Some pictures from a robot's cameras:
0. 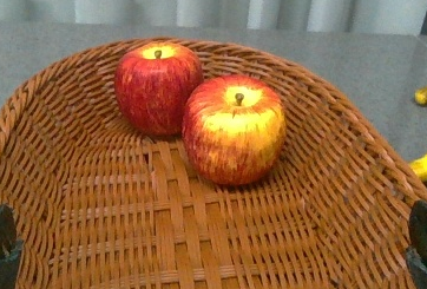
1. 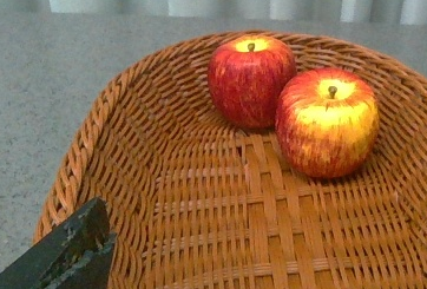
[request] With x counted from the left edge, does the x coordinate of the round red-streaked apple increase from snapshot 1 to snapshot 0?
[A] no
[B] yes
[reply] A
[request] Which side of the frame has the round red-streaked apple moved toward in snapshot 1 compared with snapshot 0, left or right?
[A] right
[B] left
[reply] A
